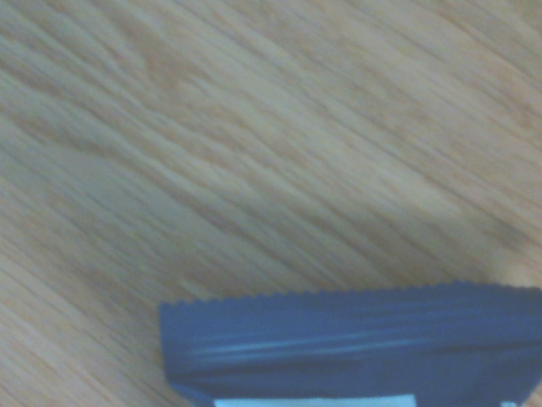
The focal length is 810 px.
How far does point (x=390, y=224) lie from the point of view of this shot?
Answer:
14.7 cm
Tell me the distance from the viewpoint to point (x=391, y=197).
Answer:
14.7 cm
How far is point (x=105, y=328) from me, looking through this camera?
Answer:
14.7 cm
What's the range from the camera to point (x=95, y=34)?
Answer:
14.3 cm
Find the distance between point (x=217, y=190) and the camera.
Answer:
14.6 cm
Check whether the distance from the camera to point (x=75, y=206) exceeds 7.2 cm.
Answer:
yes
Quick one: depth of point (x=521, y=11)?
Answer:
14.5 cm
